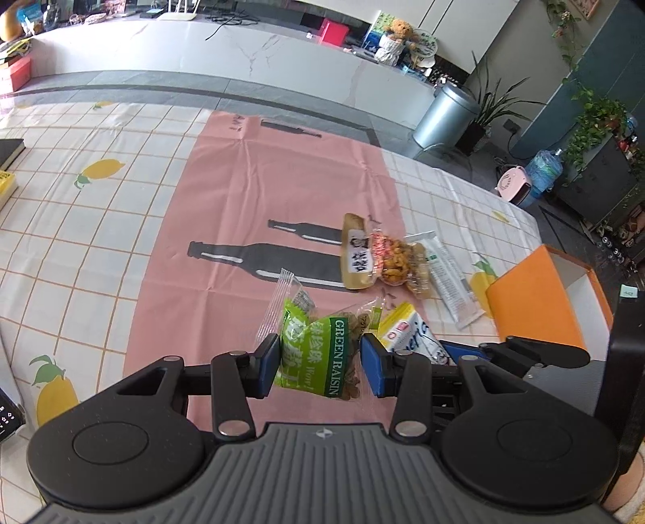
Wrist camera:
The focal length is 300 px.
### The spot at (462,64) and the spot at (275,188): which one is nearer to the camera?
the spot at (275,188)

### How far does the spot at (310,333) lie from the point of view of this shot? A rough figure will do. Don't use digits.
one hundred forty-two millimetres

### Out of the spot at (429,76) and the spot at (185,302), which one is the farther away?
the spot at (429,76)

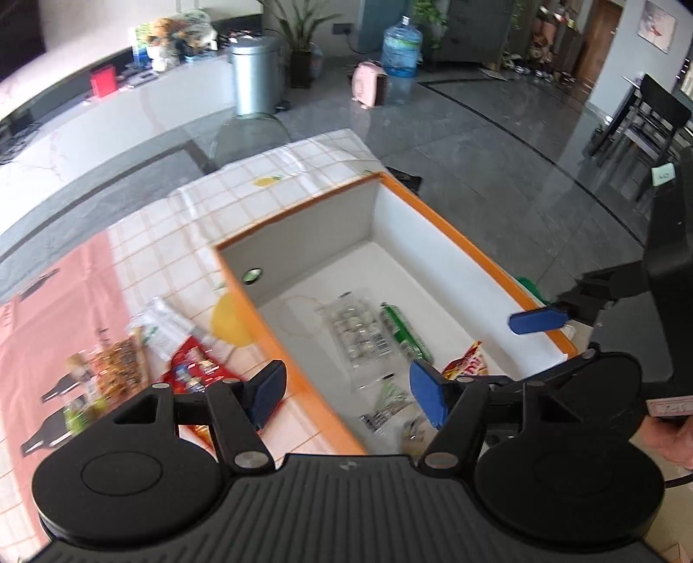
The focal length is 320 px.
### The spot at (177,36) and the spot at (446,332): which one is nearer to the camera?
the spot at (446,332)

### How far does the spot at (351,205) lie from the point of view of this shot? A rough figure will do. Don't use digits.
three hundred sixty-seven millimetres

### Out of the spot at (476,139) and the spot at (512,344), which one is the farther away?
the spot at (476,139)

